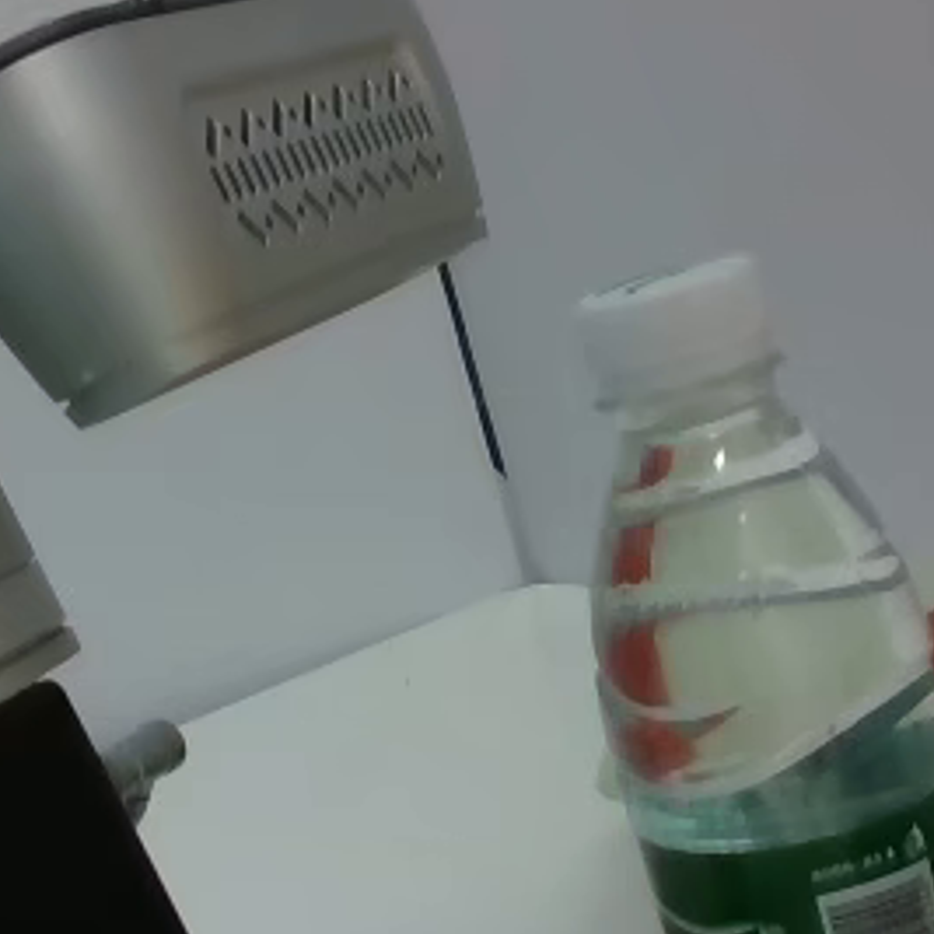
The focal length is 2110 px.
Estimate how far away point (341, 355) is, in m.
0.912
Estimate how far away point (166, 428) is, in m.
0.889
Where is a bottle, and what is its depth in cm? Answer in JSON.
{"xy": [778, 718], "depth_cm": 36.0}
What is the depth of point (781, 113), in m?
0.706
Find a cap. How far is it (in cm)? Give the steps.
Position in the image: (690, 327)
Opposite edges: (585, 353), (764, 306)
Size in pixels = sqrt((764 - 585)^2 + (353 - 306)^2) = 185 px
Real size: about 3.1 cm
Depth = focal length * real size / size in pixels = 2110 * 3.1 / 185 = 35.4 cm
